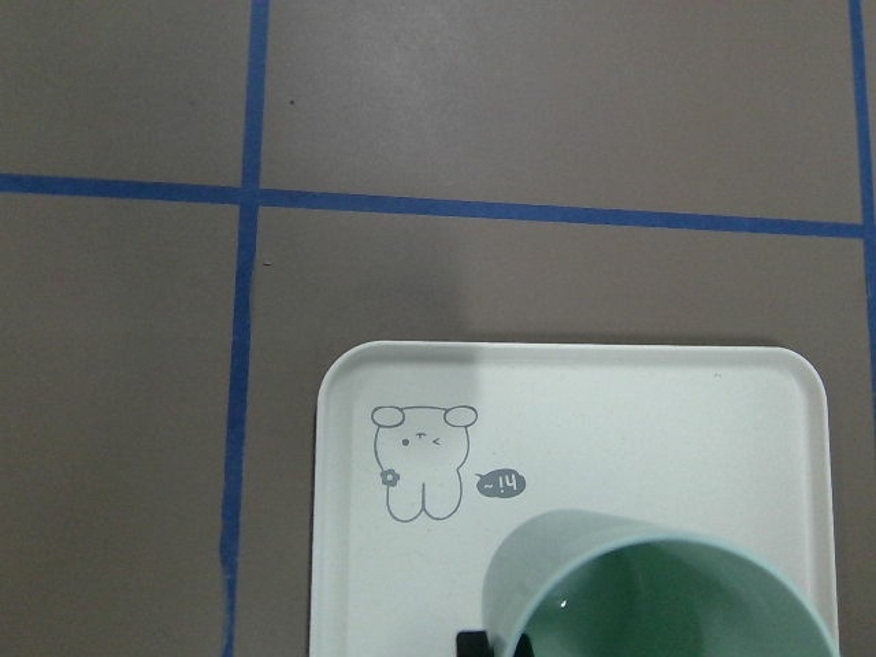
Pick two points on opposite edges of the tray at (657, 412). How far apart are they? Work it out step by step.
Actual size ≈ 29.8 cm
Edge pixels: (315, 499), (830, 499)
Apparent size = 830 - 315 = 515 px
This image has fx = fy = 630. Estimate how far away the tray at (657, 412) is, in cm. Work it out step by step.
Depth = focal length · actual size / apparent size = 630 · 29.8 / 515 = 36.5 cm
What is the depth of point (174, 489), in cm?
32.0
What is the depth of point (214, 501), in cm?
32.2
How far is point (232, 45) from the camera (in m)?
0.348
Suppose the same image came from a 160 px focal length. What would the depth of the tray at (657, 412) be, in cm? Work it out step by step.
Depth = focal length · actual size / apparent size = 160 · 29.8 / 515 = 9.3 cm
